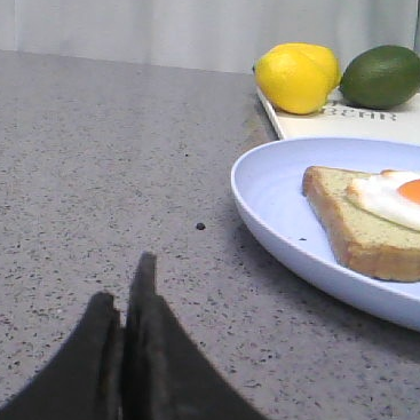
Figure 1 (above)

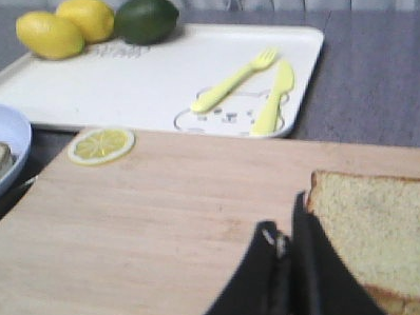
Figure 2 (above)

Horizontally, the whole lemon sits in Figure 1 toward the right.
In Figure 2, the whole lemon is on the left.
